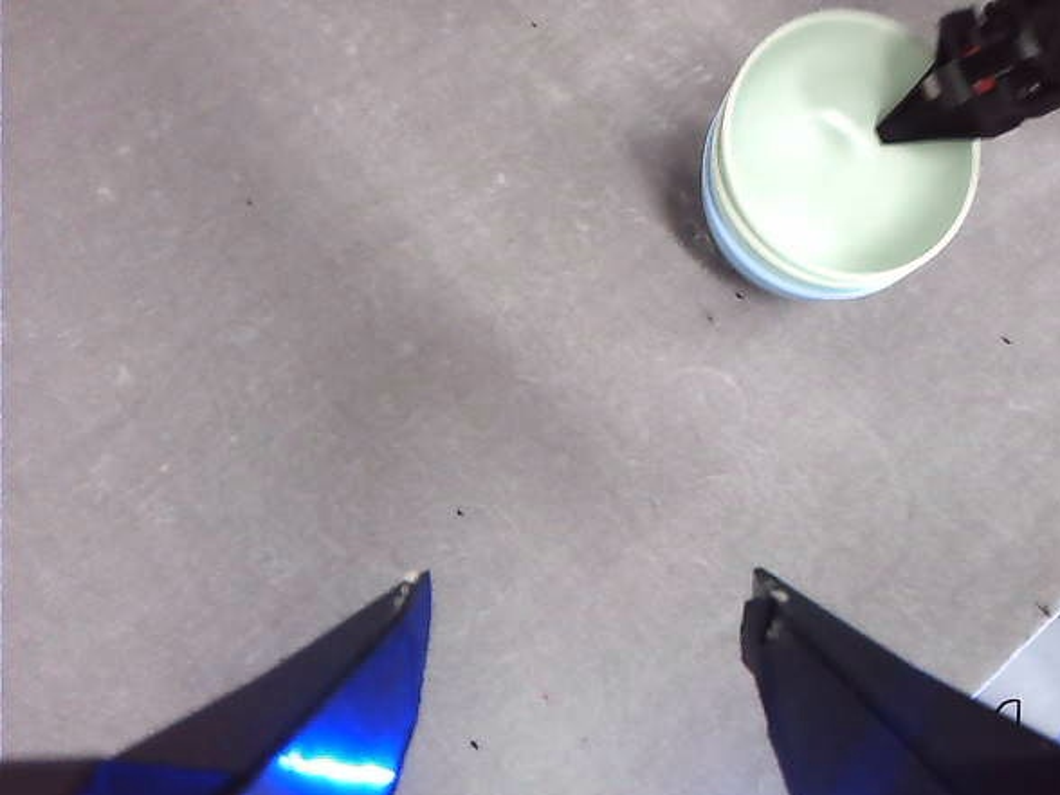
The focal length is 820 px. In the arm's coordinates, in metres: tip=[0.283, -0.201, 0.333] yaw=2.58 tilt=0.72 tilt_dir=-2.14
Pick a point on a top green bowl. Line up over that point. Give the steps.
Top green bowl: pixel (848, 137)
Going straight down, the gripper lands at: (585, 702)
Gap right in the image ≈ 0.147 m
Gap up in the image ≈ 0.297 m
Image right, in the arm's axes = (cos(yaw), sin(yaw)) = (cos(2.58), sin(2.58)) = (-0.846, 0.533)
Image up, in the arm's axes = (-sin(yaw), cos(yaw)) = (-0.533, -0.846)
Move = gap right × image right + gap up × image up = 0.147 × (-0.846, 0.533) + 0.297 × (-0.533, -0.846) = (-0.283, -0.173) m
New position = tip + move = (0.283, -0.201) + (-0.283, -0.173) = (0.000, -0.374) m
Length of the move = √((-0.283)² + (-0.173)²) = 0.332 m
Lined up before the move (within 0.02 m)? 0.332 ≥ 0.02, so no
